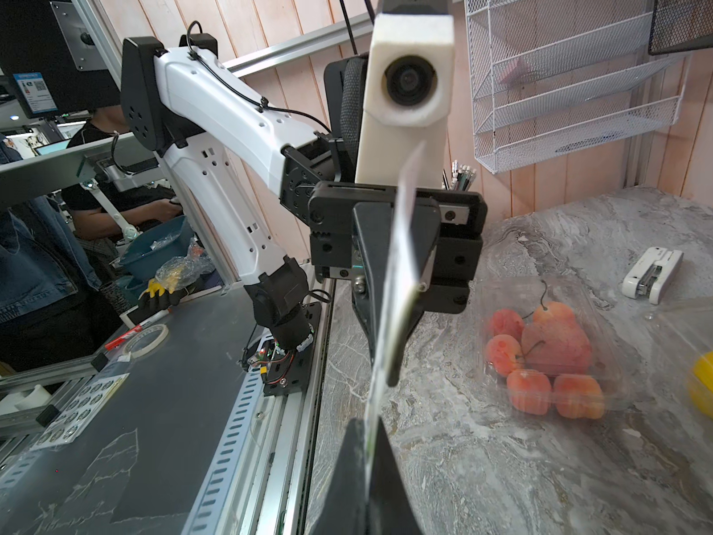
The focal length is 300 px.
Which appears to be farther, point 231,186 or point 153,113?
point 231,186

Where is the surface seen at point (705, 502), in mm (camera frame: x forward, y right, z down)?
(232, 279, 174)

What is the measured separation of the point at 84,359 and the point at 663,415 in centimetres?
98.4

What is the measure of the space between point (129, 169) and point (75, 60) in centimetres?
23.3

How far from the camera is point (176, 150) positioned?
0.378 metres

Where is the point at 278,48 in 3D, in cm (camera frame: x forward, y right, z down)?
(59.7, -15.4, -40.8)

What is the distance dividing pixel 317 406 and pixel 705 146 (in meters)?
0.813

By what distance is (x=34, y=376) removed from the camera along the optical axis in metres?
0.705

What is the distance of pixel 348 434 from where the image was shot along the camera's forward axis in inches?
3.43

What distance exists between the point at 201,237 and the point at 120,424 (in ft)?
1.363

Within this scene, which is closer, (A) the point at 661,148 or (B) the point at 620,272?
(B) the point at 620,272

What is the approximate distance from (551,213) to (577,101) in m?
0.213

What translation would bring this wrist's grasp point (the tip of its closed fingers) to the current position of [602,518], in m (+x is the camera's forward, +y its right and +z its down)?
(0.147, 0.200, 0.144)

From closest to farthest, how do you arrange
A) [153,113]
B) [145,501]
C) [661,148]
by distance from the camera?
[153,113]
[145,501]
[661,148]

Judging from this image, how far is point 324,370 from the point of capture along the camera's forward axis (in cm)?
48.4

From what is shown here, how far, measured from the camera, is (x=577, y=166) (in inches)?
26.69

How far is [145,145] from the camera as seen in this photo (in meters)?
0.382

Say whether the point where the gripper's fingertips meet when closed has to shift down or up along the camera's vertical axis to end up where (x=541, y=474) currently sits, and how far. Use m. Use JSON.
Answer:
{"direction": "down", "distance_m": 0.133}

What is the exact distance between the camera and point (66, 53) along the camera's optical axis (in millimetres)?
660

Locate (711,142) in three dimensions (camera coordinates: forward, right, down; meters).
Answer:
(0.517, 0.646, -0.211)

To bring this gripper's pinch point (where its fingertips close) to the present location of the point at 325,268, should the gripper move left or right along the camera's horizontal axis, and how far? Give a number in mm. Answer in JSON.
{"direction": "left", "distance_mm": 23}

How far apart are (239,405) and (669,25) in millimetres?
854

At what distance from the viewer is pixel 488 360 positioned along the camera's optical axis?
1.238 feet

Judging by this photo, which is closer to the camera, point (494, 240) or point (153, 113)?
point (153, 113)

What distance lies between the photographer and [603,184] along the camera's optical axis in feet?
2.272

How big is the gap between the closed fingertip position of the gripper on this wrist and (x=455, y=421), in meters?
0.296

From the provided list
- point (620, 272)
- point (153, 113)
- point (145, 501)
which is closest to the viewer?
point (153, 113)
